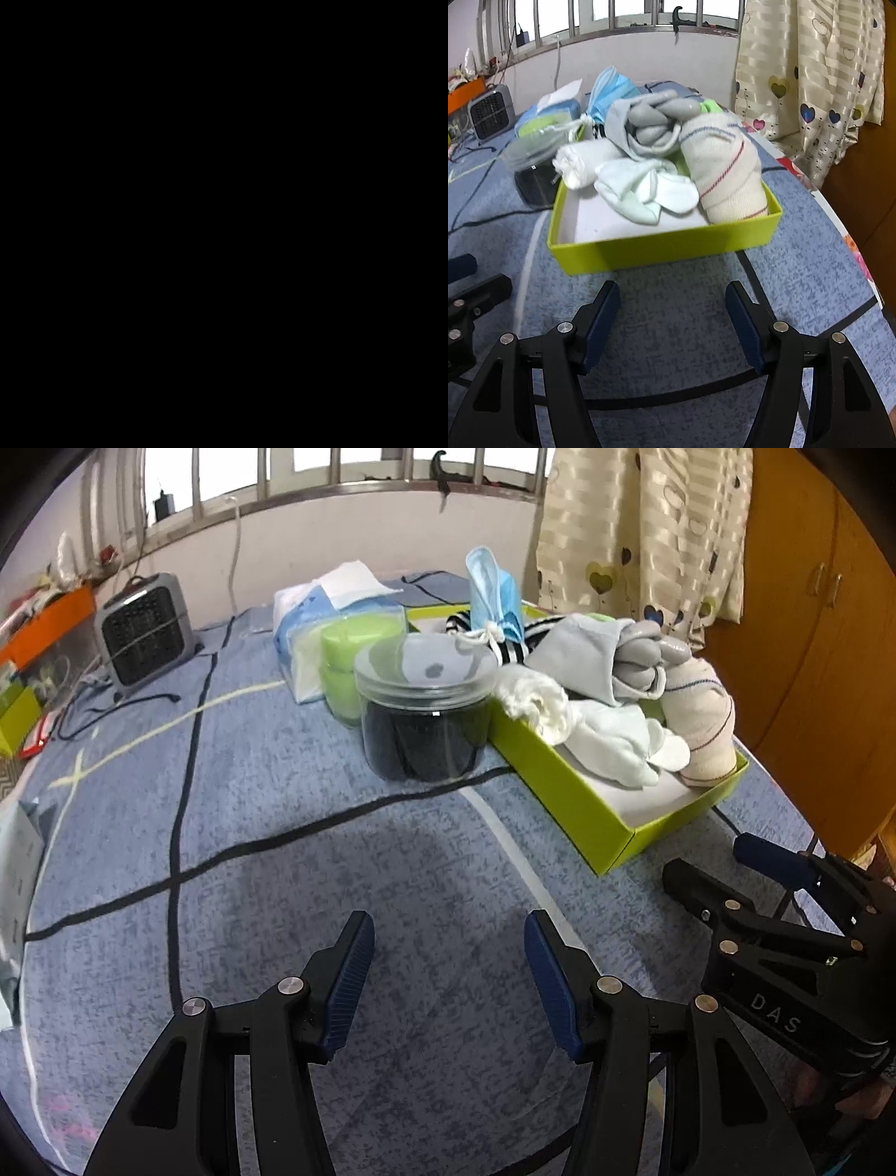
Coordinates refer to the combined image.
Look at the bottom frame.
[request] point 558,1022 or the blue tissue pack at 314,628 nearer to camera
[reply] Point 558,1022.
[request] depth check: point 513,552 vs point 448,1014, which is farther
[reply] Point 513,552.
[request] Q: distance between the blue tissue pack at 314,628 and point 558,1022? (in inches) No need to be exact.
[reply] 9 inches.
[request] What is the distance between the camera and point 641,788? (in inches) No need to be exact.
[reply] 7 inches.
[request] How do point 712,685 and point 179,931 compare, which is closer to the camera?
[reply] Point 179,931.
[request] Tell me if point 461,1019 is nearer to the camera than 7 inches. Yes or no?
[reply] Yes.
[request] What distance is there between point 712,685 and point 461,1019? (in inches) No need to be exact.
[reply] 8 inches.
